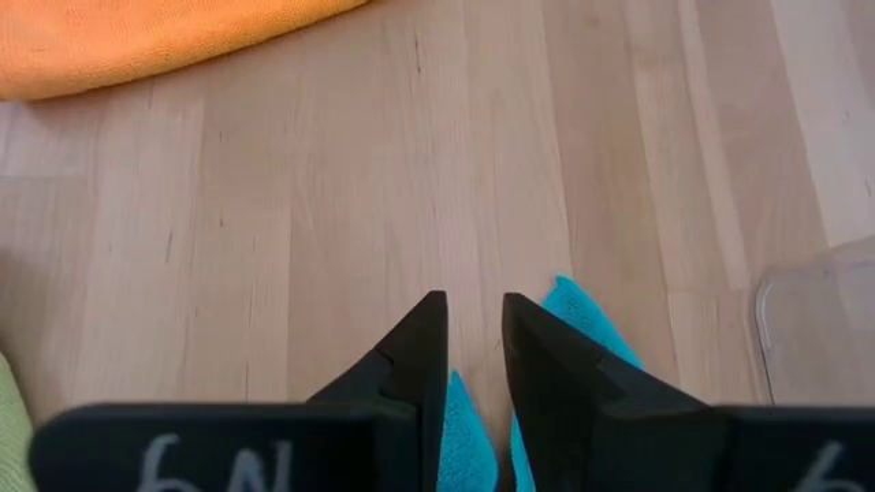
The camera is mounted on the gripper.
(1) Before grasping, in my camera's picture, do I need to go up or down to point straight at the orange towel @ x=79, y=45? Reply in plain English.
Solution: Head up to aim at the orange towel.
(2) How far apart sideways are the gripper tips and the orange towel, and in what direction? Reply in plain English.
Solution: Roughly 192 mm to the left.
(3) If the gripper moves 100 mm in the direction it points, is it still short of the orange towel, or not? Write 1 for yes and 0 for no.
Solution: 1
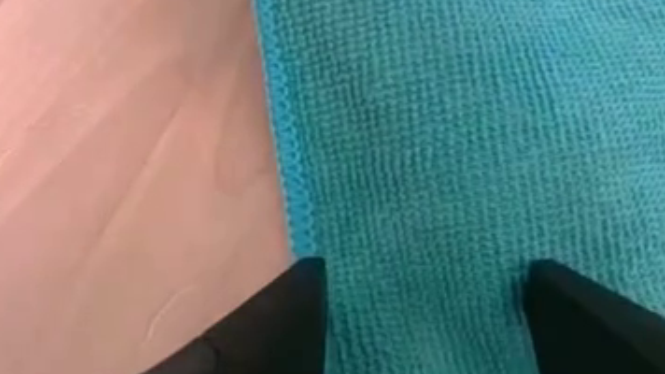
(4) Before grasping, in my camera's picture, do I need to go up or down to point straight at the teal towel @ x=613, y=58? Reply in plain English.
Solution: Head up to aim at the teal towel.
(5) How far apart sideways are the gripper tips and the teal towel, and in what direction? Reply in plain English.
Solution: Roughly 42 mm to the right.
